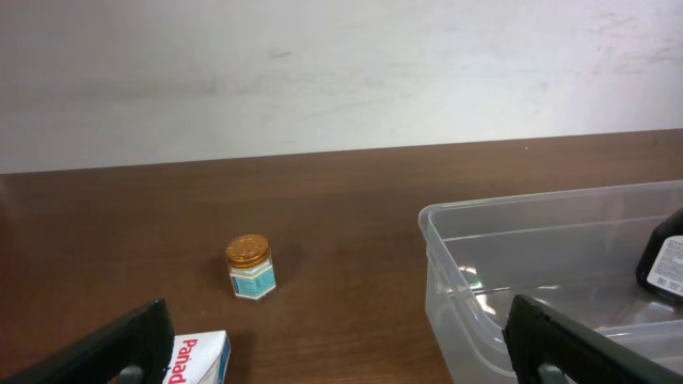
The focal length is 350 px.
**If the picture were gradually cropped from its right side, which of the gold lid or the dark bottle located at (660, 265) would survive longer?
A. the dark bottle
B. the gold lid**
B. the gold lid

**Copying the photo's arrangement of the gold lid and the dark bottle located at (660, 265) onto a shelf, which side would the dark bottle located at (660, 265) occupy, left or right?
A. left
B. right**
B. right

